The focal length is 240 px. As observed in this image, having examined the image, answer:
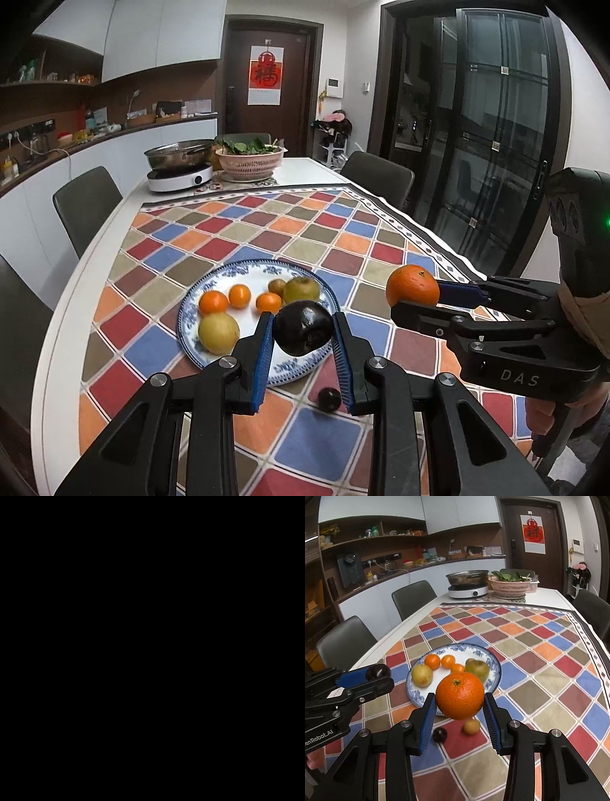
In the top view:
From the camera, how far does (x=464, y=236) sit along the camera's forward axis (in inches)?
48.54

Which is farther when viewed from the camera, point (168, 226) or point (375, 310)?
point (168, 226)

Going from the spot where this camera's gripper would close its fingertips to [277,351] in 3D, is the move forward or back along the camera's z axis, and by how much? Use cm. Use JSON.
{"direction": "forward", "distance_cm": 12.9}

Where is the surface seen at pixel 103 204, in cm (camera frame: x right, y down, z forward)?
(-75.4, -20.6, 63.3)

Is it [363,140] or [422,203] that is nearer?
[422,203]

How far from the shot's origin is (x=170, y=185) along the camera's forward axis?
0.64 meters

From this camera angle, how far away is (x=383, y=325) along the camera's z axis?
0.31 metres

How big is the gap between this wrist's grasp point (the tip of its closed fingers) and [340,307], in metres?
0.21

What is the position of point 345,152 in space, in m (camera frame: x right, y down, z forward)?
(0.422, -1.049, 2.096)

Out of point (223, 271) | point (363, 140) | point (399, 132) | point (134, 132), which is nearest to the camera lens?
point (223, 271)

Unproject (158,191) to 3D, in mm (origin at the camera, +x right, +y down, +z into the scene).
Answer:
(-500, -236, 682)

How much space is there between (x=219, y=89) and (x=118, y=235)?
6.100ft

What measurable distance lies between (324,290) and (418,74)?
8.915 feet

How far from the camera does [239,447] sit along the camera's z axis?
0.16 metres

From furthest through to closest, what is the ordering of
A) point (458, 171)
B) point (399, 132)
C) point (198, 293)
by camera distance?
point (399, 132), point (458, 171), point (198, 293)

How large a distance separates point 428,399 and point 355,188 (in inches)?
31.86

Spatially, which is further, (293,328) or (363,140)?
(363,140)

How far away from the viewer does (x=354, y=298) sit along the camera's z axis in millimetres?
347

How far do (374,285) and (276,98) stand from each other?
2.32m

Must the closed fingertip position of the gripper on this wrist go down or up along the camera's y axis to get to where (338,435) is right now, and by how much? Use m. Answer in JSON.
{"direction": "down", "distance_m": 0.139}

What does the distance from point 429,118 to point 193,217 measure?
5.413 ft

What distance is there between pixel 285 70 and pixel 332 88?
1.665 feet

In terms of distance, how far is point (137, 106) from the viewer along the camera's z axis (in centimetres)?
132.5

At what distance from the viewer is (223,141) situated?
0.77 meters

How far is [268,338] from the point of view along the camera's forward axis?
0.10 m

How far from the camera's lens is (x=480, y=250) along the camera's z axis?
1135 mm

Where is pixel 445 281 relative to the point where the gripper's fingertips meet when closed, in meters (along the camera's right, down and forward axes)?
(0.111, -0.017, 0.026)
